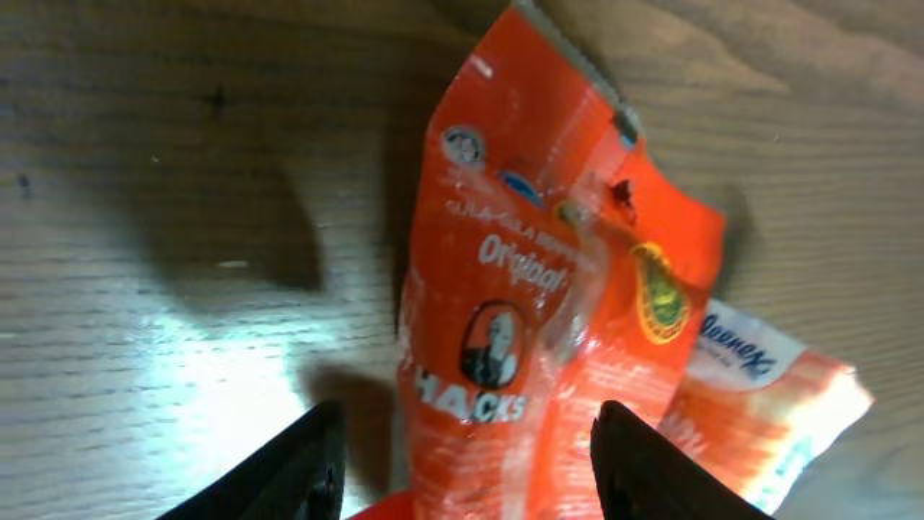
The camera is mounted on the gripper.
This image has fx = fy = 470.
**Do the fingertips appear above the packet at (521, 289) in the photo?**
No.

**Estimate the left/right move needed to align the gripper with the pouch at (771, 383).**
Right: 8.2cm.

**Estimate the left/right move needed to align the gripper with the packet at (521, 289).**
Right: 1.2cm.

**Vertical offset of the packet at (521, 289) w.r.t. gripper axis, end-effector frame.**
Up: 2.6cm.

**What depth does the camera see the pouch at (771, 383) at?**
12.4cm.

